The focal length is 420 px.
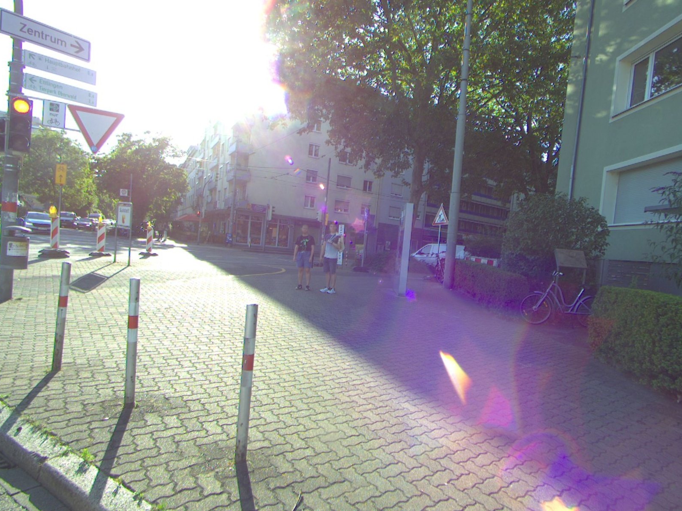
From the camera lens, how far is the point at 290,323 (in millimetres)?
6837

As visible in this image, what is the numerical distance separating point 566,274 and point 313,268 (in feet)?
19.7

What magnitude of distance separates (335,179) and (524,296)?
4065 cm

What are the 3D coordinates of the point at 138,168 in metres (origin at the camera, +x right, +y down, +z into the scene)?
(-19.98, -8.24, 43.15)

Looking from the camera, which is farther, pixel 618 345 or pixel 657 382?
pixel 618 345

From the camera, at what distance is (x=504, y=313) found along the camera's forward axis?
28.5ft

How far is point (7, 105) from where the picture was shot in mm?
6917

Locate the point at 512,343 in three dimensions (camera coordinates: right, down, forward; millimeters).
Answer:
(2781, 1363, 6608)

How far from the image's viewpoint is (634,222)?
10.4 meters

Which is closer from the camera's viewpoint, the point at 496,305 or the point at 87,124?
the point at 87,124

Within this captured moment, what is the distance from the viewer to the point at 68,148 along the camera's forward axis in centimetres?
7002

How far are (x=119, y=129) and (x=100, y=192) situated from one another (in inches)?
2290

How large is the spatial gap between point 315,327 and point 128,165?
1689 inches

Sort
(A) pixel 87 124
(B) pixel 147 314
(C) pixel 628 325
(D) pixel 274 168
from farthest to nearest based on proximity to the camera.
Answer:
(D) pixel 274 168, (A) pixel 87 124, (B) pixel 147 314, (C) pixel 628 325

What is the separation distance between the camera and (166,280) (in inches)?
421

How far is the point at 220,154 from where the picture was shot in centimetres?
5586

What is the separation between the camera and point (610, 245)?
30.1 feet

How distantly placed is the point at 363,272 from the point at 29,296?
45.2 ft

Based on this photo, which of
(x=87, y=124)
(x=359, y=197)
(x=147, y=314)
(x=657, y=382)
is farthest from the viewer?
(x=359, y=197)

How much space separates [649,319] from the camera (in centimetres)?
453

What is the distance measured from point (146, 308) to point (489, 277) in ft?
23.3

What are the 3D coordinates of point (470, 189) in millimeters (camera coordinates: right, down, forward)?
(7067, -3482, 22644)

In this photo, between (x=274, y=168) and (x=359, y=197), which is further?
(x=359, y=197)
